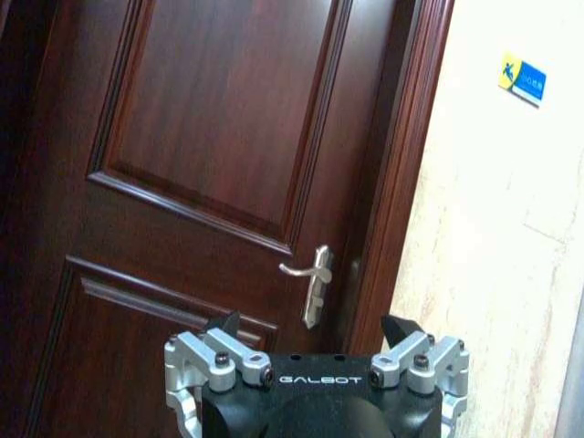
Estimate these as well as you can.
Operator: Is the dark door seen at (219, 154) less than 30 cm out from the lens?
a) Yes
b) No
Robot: b
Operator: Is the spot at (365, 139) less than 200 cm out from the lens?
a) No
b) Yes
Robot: b
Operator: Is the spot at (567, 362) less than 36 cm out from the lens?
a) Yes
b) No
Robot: b
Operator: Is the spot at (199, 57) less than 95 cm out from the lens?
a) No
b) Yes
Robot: b
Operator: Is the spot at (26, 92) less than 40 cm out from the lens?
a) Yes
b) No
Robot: b
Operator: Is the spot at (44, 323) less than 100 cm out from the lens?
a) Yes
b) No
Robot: a
